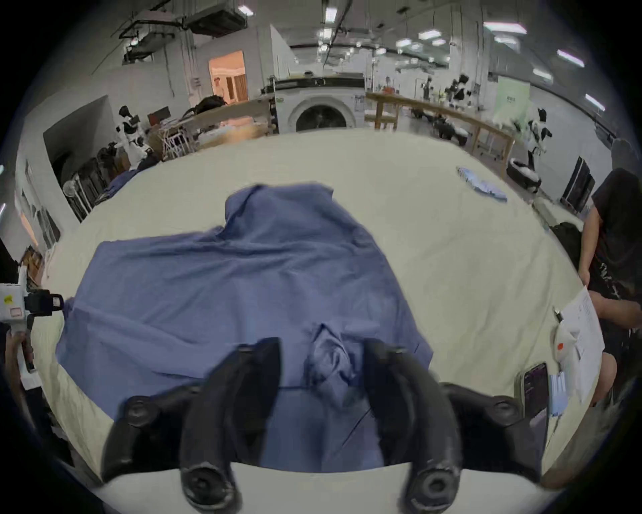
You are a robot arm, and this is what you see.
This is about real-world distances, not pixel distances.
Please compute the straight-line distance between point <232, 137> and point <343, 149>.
A string stretched from point <232, 137> to point <343, 149> would measure 144.3 cm.
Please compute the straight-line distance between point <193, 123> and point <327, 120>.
A string stretched from point <193, 123> to point <327, 120> would measure 104.4 cm.
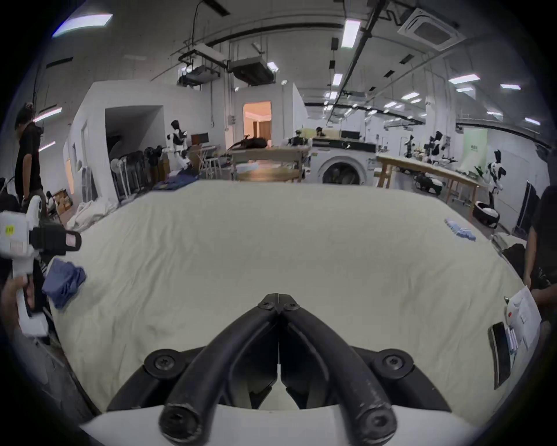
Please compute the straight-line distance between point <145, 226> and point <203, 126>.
A string stretched from point <145, 226> to point <203, 126> would measure 616.8 cm.
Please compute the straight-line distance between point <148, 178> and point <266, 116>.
A string stretched from point <148, 178> to point <266, 116> would measure 476.3 cm.
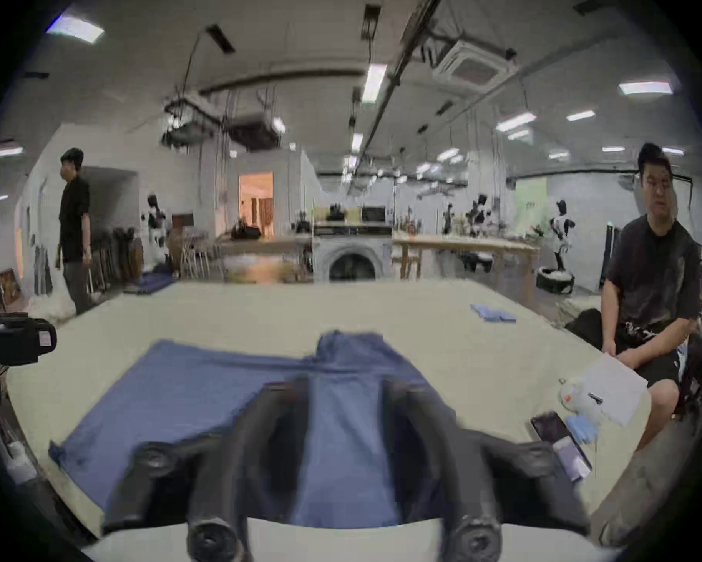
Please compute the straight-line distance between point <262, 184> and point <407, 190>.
A string stretched from point <262, 184> to point <407, 190> would measure 529.9 cm.
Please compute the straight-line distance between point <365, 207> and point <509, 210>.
A string stretched from point <365, 207> to point <509, 210> would measure 512.0 cm.
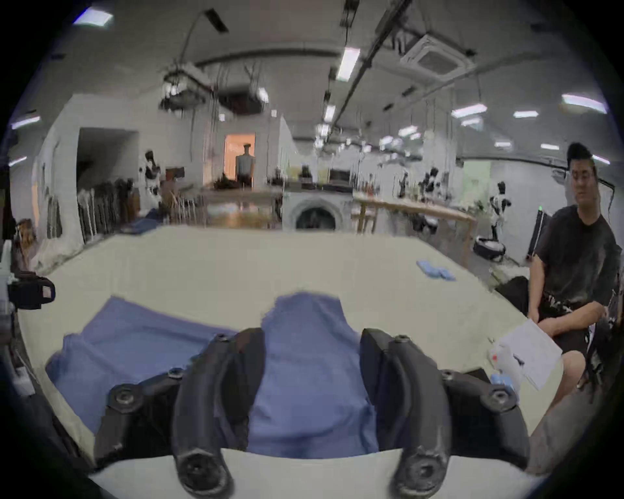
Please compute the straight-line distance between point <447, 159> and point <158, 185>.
A string stretched from point <447, 159> to point <158, 185> would measure 845.2 cm.
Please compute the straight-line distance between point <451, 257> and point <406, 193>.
A string stretched from point <451, 257> to point <406, 193> would measure 420.5 cm.
